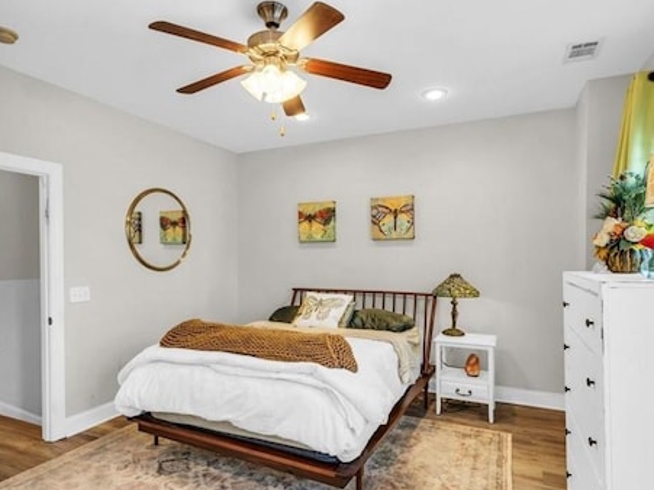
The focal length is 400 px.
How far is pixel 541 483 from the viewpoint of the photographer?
2505mm

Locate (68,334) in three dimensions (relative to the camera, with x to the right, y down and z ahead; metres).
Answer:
(-2.12, 0.74, 3.20)

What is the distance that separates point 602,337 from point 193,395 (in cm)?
227

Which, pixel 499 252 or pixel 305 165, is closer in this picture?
pixel 499 252

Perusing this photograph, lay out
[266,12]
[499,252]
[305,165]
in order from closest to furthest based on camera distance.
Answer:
[266,12] → [499,252] → [305,165]

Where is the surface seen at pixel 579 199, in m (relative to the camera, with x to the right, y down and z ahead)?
(2.12, -0.38, 3.40)

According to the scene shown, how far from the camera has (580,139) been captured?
3.41 m

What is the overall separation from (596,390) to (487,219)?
2682mm

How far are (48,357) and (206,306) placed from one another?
1.79 metres

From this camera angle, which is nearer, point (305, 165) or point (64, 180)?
point (64, 180)

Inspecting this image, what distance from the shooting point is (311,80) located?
318 cm

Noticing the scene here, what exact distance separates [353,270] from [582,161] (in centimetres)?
240

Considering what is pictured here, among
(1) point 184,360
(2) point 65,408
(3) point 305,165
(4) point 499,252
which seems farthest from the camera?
(3) point 305,165

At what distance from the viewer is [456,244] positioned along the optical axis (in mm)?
4137

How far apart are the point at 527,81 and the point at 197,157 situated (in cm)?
338

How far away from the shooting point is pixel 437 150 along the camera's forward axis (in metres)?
4.23

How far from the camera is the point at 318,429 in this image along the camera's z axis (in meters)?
2.17

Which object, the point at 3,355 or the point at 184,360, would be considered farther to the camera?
the point at 3,355

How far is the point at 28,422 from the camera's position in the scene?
11.3 ft

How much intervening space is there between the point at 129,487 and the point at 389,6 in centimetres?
324

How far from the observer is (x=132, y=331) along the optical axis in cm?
374

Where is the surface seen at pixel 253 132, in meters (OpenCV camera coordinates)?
(-0.82, -1.23, 4.44)

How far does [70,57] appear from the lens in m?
2.74
